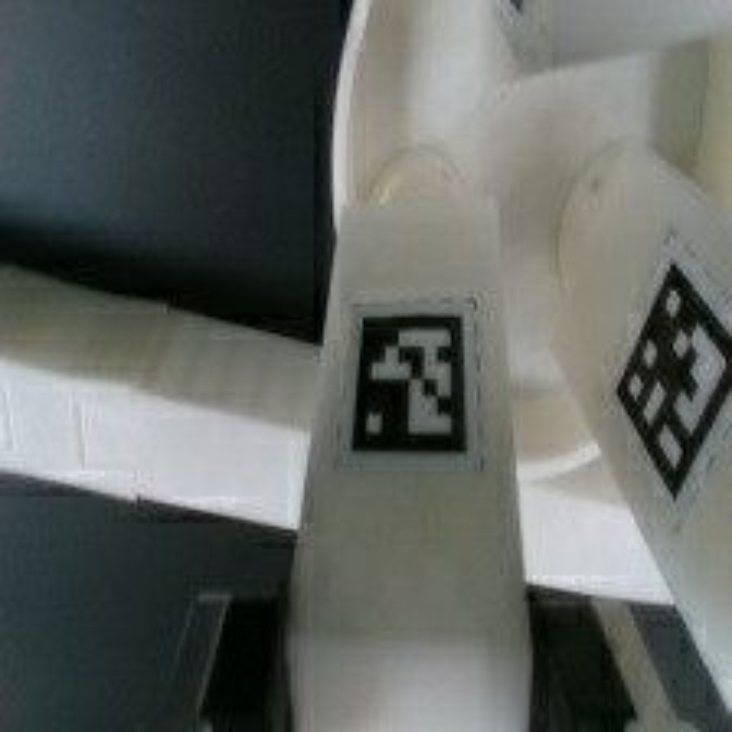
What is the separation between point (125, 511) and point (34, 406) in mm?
54

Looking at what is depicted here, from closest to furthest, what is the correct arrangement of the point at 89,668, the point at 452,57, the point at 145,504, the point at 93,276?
1. the point at 452,57
2. the point at 93,276
3. the point at 145,504
4. the point at 89,668

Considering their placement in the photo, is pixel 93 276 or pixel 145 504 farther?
pixel 145 504

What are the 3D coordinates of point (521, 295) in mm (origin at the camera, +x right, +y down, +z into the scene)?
(46, -11, 158)

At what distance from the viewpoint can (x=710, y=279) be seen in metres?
0.104

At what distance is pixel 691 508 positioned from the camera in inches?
3.95

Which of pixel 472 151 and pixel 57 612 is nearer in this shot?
pixel 472 151

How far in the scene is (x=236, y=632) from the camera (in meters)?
0.073

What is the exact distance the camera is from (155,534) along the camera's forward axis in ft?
0.633

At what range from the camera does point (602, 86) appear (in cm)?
14.2

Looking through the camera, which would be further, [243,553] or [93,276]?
[243,553]

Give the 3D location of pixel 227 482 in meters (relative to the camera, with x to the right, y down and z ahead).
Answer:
(-0.042, 0.020, 0.150)

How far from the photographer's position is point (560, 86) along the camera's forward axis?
0.142m

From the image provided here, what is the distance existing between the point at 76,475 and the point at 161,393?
0.030 meters

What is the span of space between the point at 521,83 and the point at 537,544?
0.076 meters

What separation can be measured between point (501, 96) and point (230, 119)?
3.07 inches

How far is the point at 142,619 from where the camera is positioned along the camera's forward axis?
20.4 cm

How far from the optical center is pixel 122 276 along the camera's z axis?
16.5 cm

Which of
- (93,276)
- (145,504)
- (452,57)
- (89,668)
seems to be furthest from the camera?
(89,668)

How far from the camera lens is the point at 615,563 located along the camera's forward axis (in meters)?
0.159

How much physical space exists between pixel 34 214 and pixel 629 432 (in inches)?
6.74

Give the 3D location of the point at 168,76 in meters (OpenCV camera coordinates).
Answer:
(-0.058, -0.046, 0.149)
